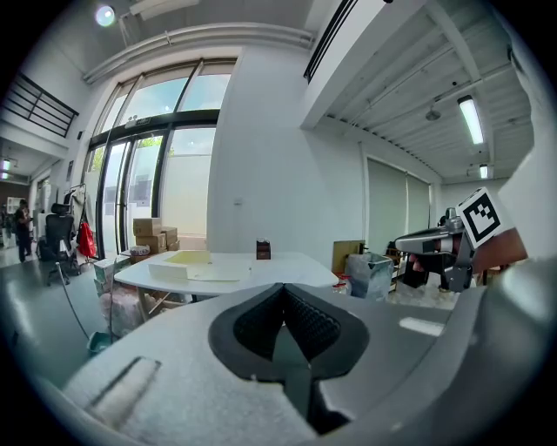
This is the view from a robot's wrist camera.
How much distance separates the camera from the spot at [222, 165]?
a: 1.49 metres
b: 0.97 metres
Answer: a
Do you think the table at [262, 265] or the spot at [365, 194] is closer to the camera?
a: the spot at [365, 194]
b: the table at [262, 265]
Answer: b
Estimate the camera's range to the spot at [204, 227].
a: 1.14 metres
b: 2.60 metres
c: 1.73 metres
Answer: c
